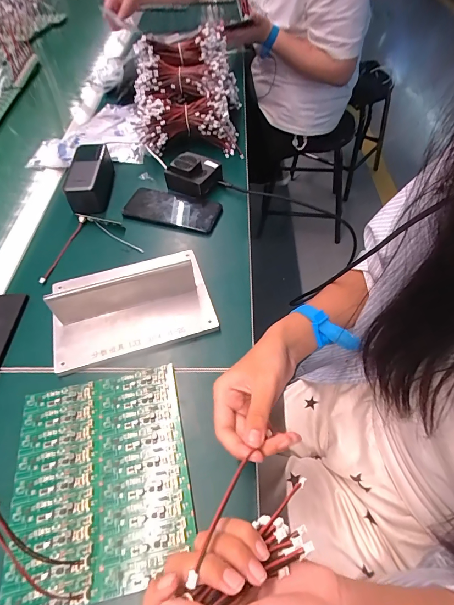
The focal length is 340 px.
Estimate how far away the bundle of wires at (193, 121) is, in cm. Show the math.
Endpoints: (136, 127), (235, 128)
Real size ≈ 18.8 cm
Apparent size = √((235 - 136)² + (128 - 127)²) = 99 px
Distance from the camera = focal length × real size / apparent size = 340 × 18.8 / 99 = 64.6 cm
